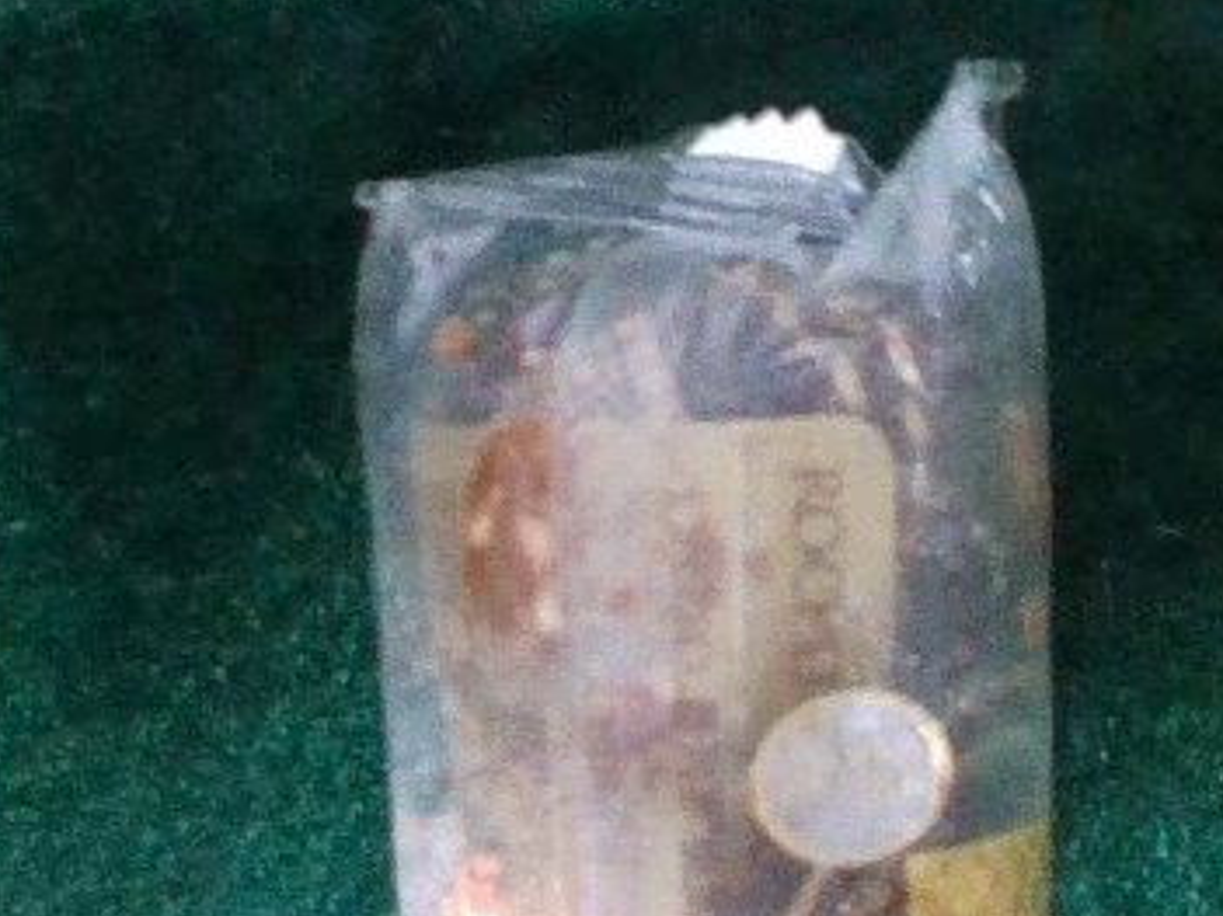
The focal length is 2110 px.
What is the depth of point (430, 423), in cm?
14.1
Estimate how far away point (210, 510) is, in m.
0.167
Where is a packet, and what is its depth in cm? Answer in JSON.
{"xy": [705, 440], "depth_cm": 13.0}
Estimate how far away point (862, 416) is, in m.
0.130
